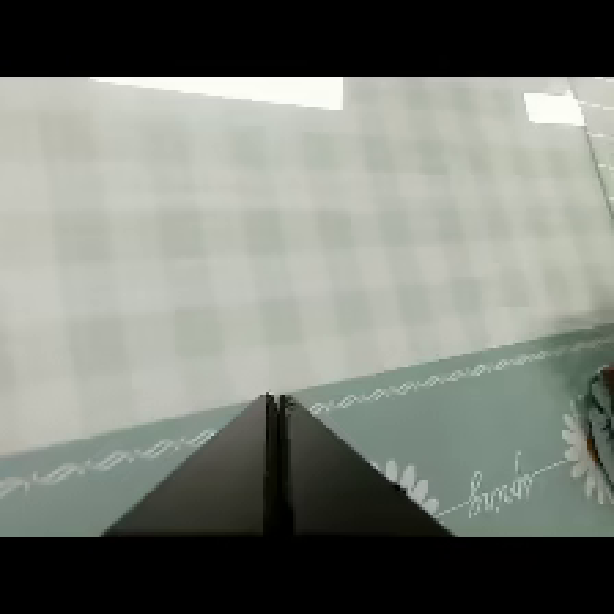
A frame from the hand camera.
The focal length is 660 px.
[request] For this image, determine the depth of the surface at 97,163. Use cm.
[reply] 50.4 centimeters.
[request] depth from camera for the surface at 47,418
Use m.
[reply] 0.435 meters.
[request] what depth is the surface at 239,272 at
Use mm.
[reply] 546 millimeters.
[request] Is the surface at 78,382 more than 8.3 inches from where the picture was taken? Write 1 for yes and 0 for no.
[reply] 1
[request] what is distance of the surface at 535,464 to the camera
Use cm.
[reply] 67.3 centimeters.
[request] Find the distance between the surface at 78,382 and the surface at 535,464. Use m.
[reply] 0.467 meters.
